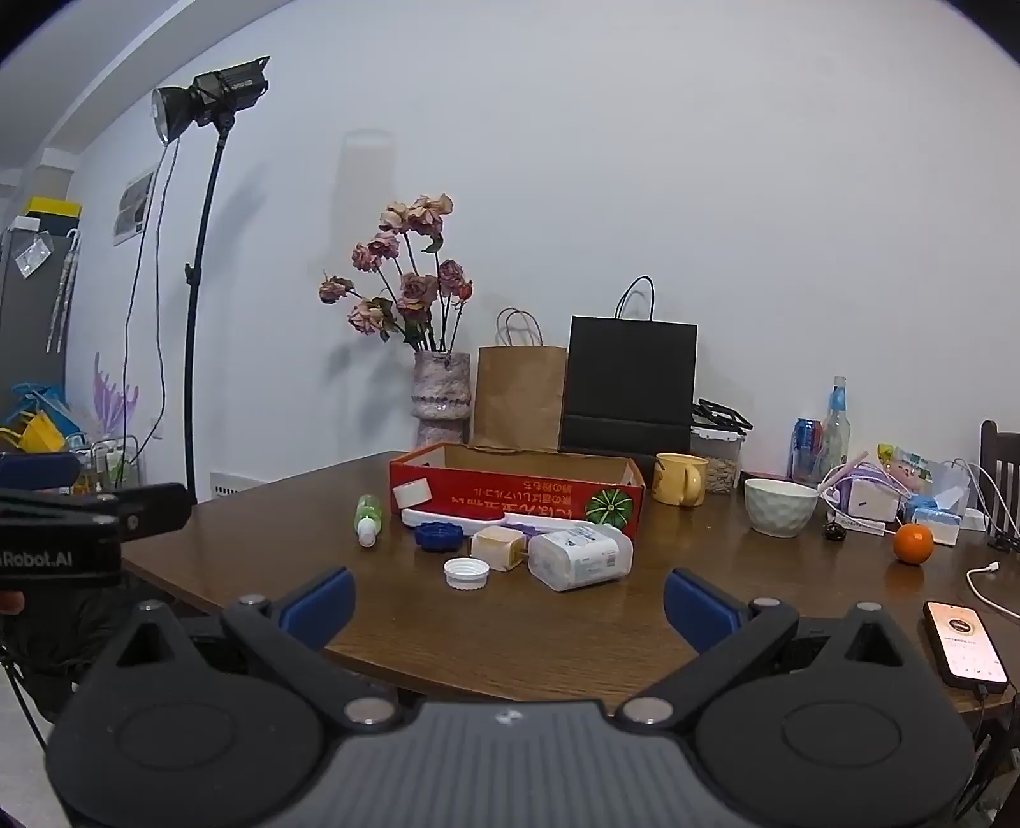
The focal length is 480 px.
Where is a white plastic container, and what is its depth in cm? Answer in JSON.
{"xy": [582, 556], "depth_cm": 42.3}
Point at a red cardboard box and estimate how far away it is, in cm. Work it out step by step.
Position in the image: (472, 481)
Endpoints: (389, 467), (642, 499)
Span in pixels = √((642 - 389)² + (499 - 467)²) = 255 px
Actual span ≈ 32.7 cm
Distance from the camera = focal length × actual span / span in pixels = 480 × 32.7 / 255 = 61.6 cm
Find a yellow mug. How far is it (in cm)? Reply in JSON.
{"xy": [677, 484], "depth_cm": 76.6}
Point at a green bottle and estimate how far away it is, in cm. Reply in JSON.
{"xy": [370, 510], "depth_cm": 54.8}
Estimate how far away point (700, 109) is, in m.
0.843
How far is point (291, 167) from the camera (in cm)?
117.3
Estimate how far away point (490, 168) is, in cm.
101.4
